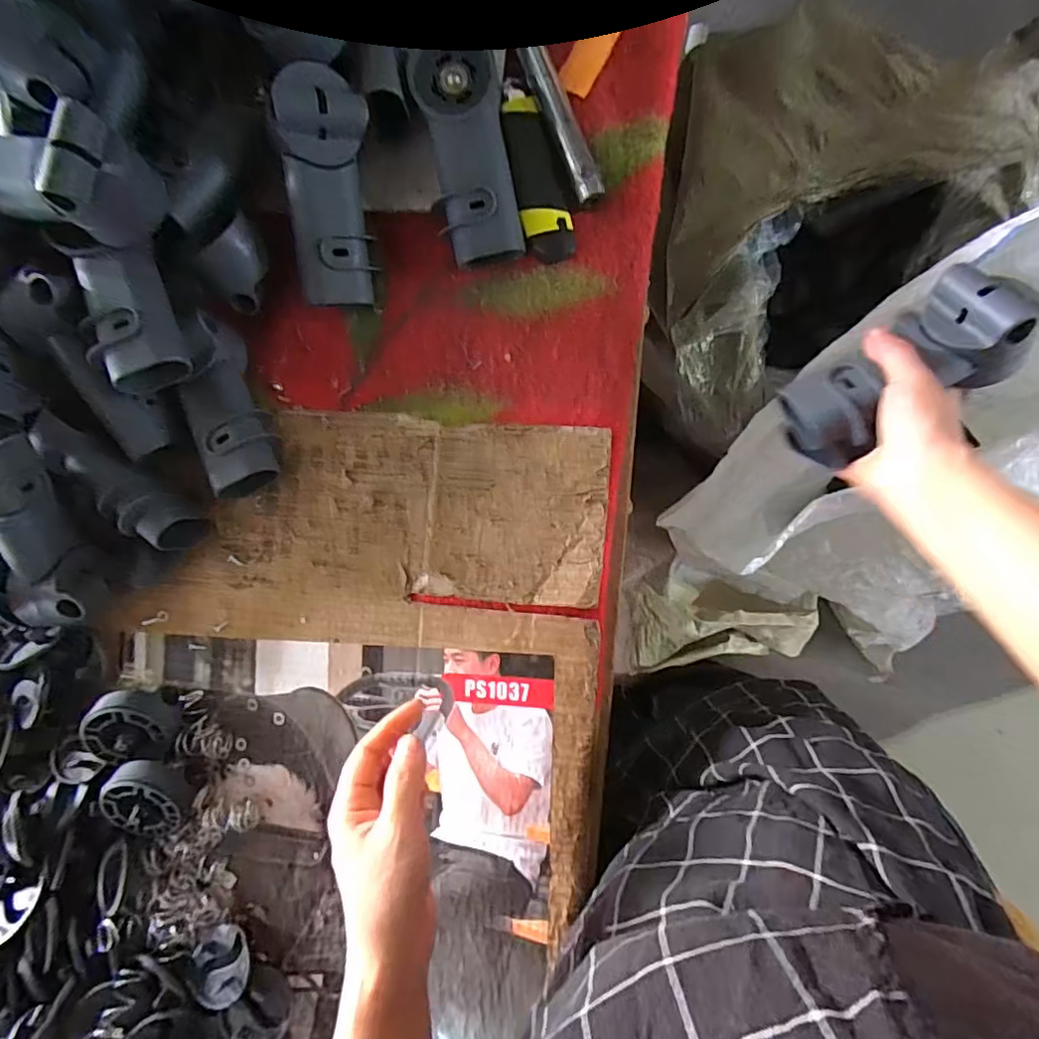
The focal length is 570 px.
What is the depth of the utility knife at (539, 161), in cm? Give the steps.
Edge pixels: (512, 80), (556, 264)
True size across the line of sight ≈ 15.3 cm
Size in the image = √((556 − 512)² + (264 − 80)²) = 189 px
Depth = focal length × true size / size in the image = 570 × 15.3 / 189 = 46.1 cm
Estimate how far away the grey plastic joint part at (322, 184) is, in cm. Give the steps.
Edge pixels: (316, 61), (324, 307)
True size across the line of sight ≈ 19.1 cm
Size in the image = √((324 − 316)² + (307 − 61)²) = 246 px
Depth = focal length × true size / size in the image = 570 × 19.1 / 246 = 44.3 cm
